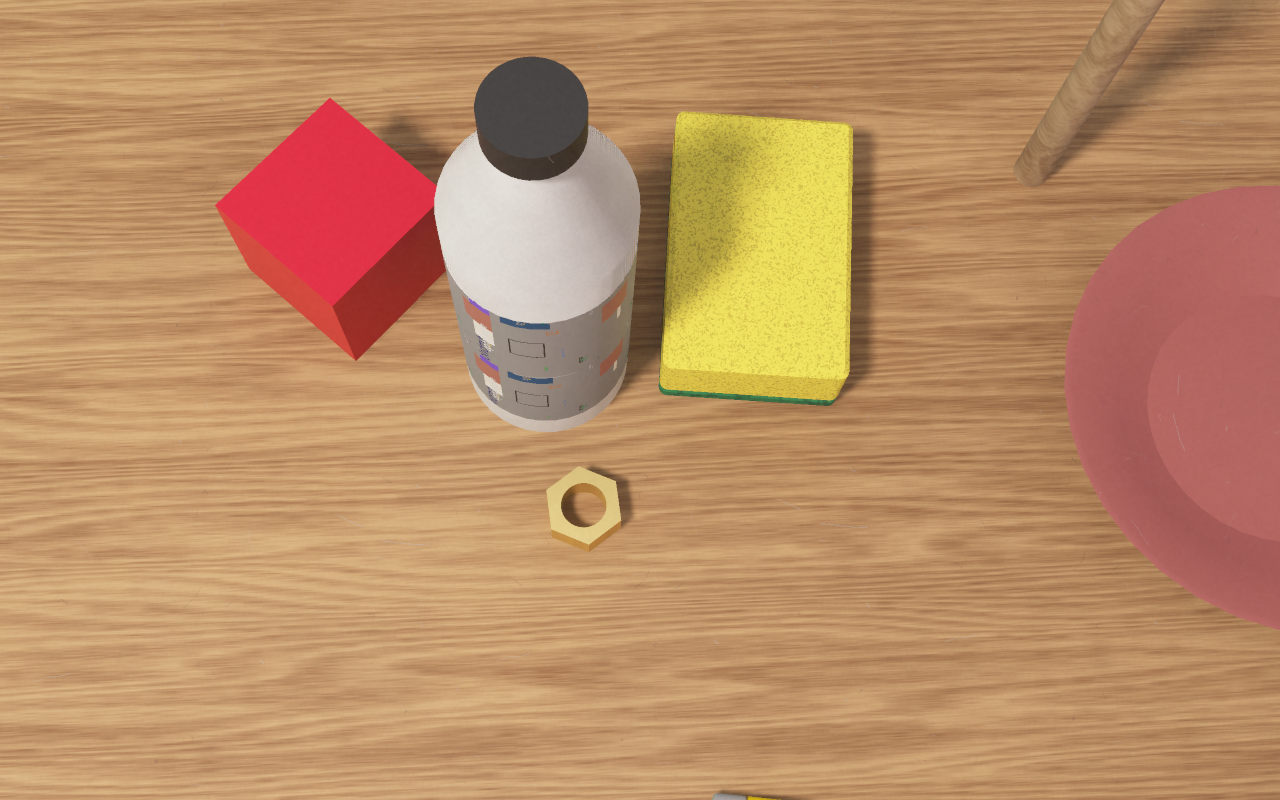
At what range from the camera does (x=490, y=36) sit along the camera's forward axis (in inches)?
24.39

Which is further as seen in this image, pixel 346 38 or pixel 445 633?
pixel 346 38

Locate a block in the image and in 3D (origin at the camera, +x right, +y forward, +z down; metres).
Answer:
(338, 228), at (-0.106, 0.528, -0.061)

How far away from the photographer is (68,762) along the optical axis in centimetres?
52.4

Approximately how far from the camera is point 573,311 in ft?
1.489

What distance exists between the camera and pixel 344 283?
52.2 centimetres

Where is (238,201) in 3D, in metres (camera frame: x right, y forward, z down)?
(-0.142, 0.530, -0.070)

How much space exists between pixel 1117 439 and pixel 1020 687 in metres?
0.100

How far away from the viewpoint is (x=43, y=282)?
22.79 inches

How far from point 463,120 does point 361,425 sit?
0.134 metres

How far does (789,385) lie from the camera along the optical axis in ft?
1.817

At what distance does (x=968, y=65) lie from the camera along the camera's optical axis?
62.4cm

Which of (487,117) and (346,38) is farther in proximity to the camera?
(346,38)

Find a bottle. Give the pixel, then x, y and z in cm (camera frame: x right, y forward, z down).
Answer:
[540, 248], at (-2.8, 42.4, -4.3)

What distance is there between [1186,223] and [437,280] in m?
0.293

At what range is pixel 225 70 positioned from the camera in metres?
0.610

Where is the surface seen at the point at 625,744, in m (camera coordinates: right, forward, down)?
(-0.005, 0.533, 0.123)

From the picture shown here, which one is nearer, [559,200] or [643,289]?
[559,200]

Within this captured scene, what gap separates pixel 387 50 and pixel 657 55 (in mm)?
111
